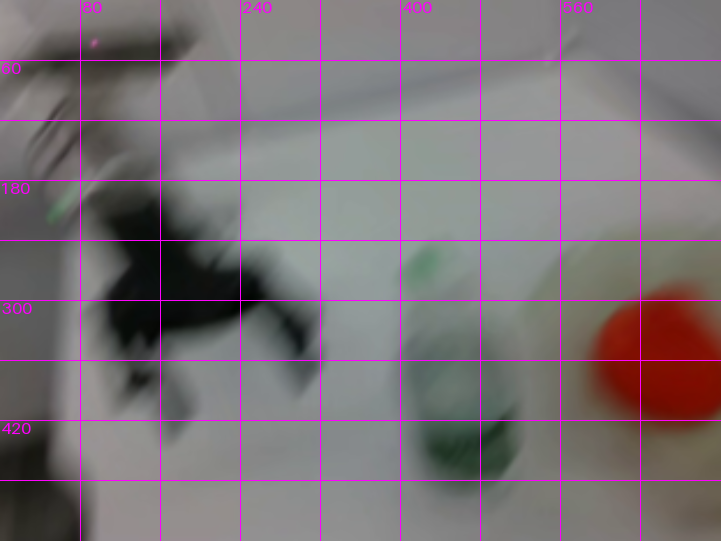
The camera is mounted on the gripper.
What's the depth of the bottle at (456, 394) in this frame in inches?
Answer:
14
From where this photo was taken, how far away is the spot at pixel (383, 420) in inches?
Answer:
18
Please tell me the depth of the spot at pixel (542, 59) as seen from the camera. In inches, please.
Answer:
34
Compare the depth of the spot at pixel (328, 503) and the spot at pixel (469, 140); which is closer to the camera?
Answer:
spot at pixel (328, 503)
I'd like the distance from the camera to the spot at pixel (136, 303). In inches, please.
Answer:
15
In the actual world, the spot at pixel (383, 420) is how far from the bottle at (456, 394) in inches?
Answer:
5
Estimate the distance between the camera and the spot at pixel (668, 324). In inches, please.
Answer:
16
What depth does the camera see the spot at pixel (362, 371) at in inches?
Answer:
20
